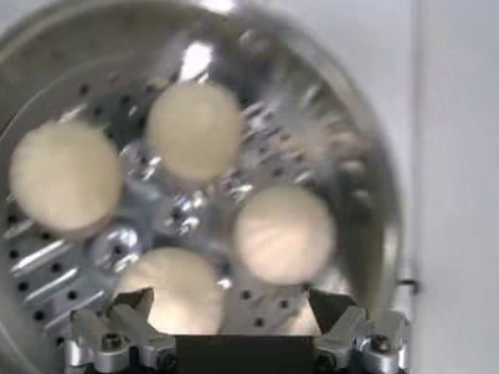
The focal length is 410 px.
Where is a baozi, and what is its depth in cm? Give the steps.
Pixel: (66, 174)
Edge pixels: (37, 128), (94, 223)
Apparent size = sqrt((94 - 37)^2 + (223 - 128)^2) = 111 px
Actual size: about 7.7 cm
Distance = focal length * actual size / apparent size = 410 * 7.7 / 111 = 28.4 cm
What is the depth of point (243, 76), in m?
0.338
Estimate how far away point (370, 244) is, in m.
0.281
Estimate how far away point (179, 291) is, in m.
0.277
